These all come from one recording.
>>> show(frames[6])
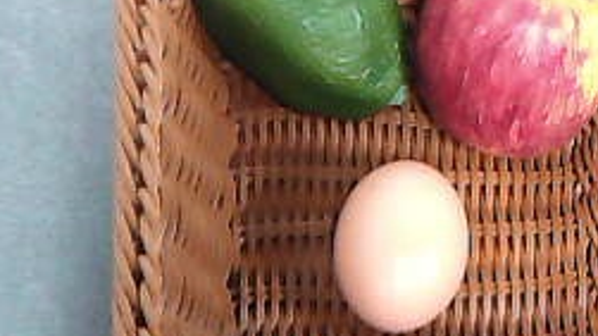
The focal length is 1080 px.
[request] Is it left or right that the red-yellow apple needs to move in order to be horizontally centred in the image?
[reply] left
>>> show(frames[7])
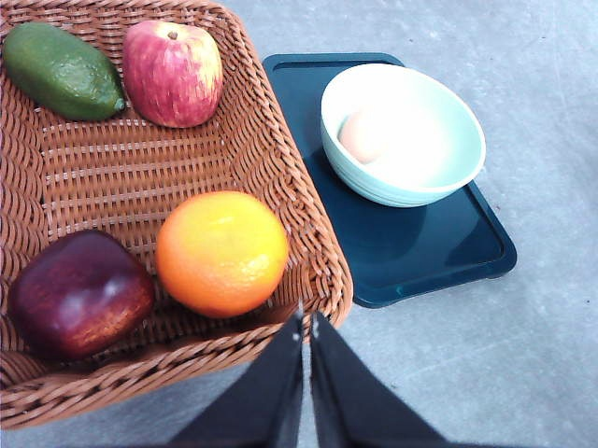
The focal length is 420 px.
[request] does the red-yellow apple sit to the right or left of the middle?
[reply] left
